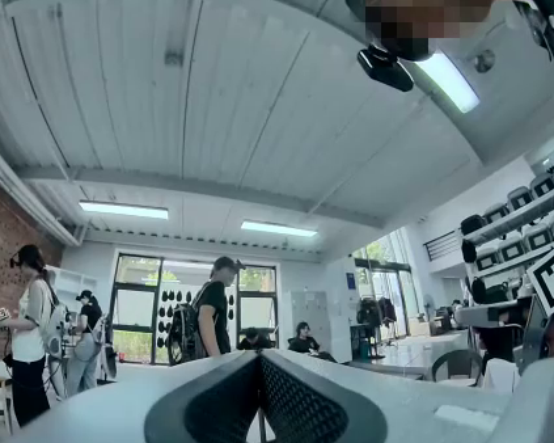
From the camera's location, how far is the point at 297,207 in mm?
2988

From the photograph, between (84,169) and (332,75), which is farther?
(84,169)

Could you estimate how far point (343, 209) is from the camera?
338.7 cm

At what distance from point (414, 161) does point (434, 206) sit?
1.07m

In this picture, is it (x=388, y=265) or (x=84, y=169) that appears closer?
(x=84, y=169)

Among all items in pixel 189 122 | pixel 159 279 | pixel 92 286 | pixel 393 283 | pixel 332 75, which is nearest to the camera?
pixel 332 75

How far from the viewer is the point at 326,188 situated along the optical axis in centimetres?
286.3

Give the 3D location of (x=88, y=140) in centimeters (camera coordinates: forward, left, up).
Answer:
(162.3, 207.6, 99.5)

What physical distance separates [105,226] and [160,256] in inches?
53.10

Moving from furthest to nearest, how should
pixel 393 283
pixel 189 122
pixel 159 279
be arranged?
1. pixel 393 283
2. pixel 159 279
3. pixel 189 122

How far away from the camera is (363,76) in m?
1.50

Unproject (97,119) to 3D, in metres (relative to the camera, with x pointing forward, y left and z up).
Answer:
(1.464, 1.765, 1.104)

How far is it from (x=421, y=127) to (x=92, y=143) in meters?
3.67

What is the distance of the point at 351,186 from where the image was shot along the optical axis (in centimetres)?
285.2

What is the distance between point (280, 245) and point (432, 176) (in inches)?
130.93

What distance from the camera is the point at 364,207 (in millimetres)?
3365

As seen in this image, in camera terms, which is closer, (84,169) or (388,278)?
(84,169)

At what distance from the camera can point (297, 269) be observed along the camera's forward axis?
5.03 meters

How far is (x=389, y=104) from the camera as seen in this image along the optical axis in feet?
5.63

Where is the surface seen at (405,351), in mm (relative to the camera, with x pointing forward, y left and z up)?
(3638, -3097, -2930)

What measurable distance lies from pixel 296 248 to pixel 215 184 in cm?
291.5

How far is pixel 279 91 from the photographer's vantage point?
161.5 cm

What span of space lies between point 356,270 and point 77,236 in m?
7.35
